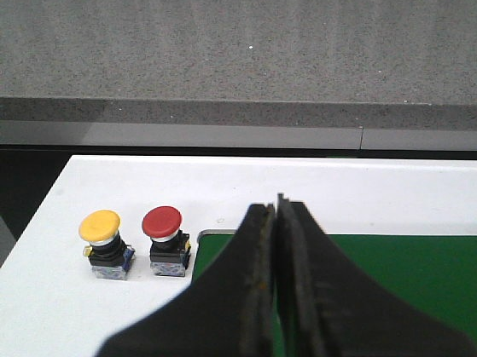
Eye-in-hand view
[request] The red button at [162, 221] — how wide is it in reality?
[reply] Roughly 38 millimeters.
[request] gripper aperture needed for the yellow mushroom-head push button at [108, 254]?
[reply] Best guess: 40 millimeters.
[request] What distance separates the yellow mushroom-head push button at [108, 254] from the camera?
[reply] That's 427 millimeters.
